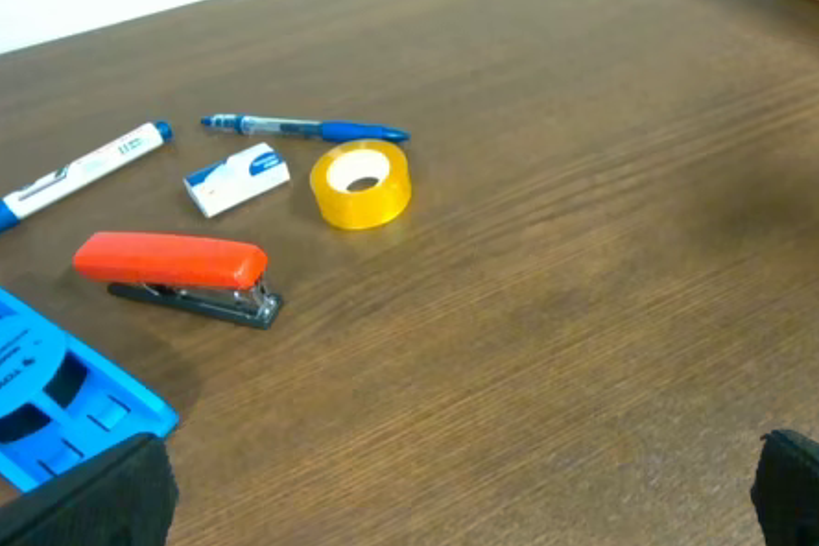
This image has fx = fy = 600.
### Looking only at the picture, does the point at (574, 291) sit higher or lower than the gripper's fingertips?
higher

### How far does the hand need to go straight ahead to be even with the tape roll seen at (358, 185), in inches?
roughly 9.5 in

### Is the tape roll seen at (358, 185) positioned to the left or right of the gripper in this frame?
left

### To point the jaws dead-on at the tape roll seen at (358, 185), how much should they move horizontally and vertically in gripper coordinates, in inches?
2.4 in to the left, then 1.6 in down

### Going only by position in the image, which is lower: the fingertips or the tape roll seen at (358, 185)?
the fingertips

